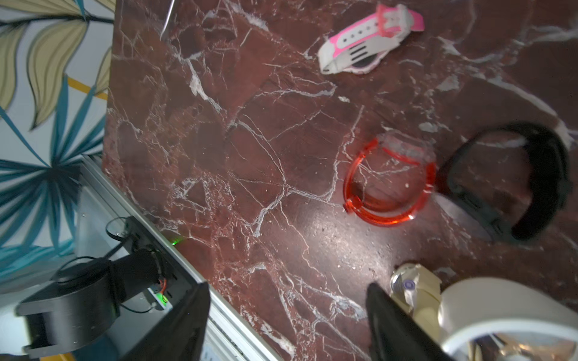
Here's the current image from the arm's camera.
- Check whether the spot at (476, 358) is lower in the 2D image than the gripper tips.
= Yes
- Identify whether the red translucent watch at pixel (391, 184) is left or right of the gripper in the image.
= right
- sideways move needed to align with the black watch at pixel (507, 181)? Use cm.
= right by 16.3
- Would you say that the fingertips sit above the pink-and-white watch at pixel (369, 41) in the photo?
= No
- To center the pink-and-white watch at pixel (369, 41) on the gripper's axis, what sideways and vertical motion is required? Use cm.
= right by 6.5; up by 10.6
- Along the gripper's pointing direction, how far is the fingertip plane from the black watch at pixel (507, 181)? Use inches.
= 2.8
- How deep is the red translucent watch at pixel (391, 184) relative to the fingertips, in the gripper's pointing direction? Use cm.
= 10.0
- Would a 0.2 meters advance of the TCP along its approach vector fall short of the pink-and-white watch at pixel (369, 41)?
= No
